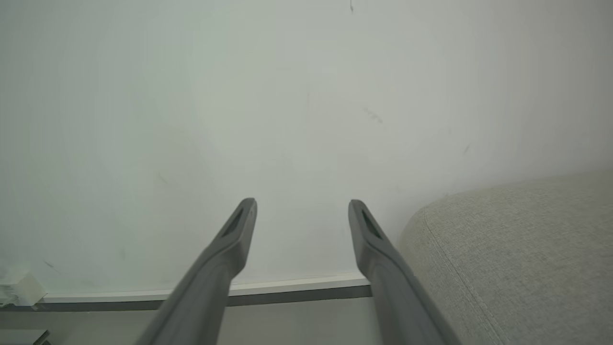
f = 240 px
1. For this image, determine the depth of the pale wall at (307, 96). Give it in centimeters. Answer in JSON.
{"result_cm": 39.6}
2. Estimate the camera's range to point (309, 84). Give it in centimeters. Answer in JSON.
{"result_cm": 38.8}
3. Which of point (484, 68) or point (339, 330) is the shorter distance from the camera? Answer in JSON.
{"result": "point (484, 68)"}
4. At what distance from the camera does point (284, 149) appear in centimeters? Answer in JSON.
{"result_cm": 43.9}
5. What's nearer the camera in this picture, point (238, 235) or point (327, 253)? Answer in JSON.
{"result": "point (238, 235)"}
6. What is the depth value of point (261, 258) in centimeters? Answer in JSON.
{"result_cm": 56.1}
